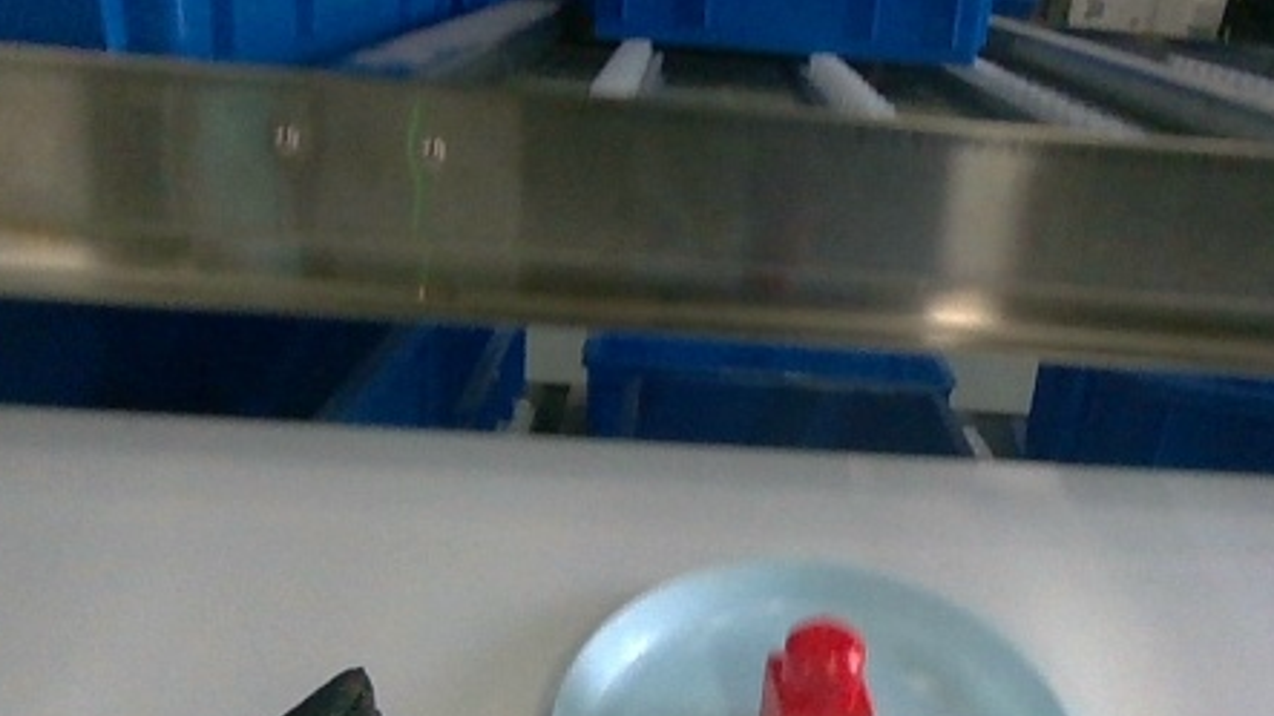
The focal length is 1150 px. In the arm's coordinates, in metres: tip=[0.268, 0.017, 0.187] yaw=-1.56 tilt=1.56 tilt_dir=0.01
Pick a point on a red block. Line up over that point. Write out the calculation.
Red block: at (818, 711)
Going straight down, the gripper lands: below the picture
Gap right in the picture: about 0.023 m
Gap up in the picture: about 0.206 m
Picture right, in the arm's axes = (cos(yaw), sin(yaw)) = (cos(-1.56), sin(-1.56)) = (0.011, -1.000)
Picture up, in the arm's axes = (-sin(yaw), cos(yaw)) = (1.000, 0.011)
Move = gap right * picture right + gap up * picture up = 0.023 * (0.011, -1.000) + 0.206 * (1.000, 0.011) = (0.206, -0.021) m
New position = tip + move = (0.268, 0.017) + (0.206, -0.021) = (0.474, -0.004) m
Distance to move = sqrt(0.206^2 + (-0.021)^2) = 0.207 m
Already lined up (within 0.02 m)? 0.207 >= 0.02, so no
